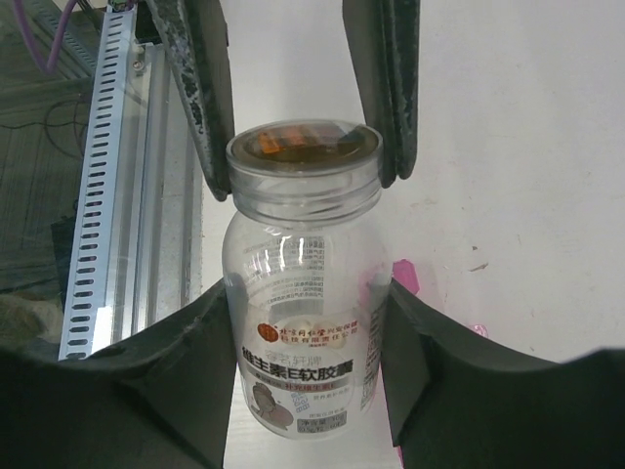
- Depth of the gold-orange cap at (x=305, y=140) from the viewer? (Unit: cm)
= 9.4
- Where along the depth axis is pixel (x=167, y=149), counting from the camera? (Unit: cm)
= 37.4
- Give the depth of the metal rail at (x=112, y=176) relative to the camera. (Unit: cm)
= 37.2
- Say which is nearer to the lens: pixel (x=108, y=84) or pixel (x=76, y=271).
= pixel (x=76, y=271)
